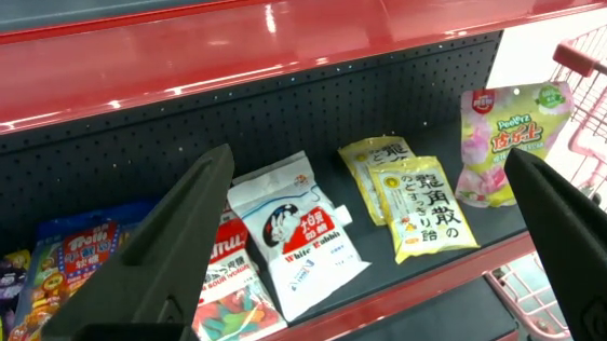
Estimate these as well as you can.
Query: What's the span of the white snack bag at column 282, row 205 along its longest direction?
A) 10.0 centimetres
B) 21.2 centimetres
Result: B
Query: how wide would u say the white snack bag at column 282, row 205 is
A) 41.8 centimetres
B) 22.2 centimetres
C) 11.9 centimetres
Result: C
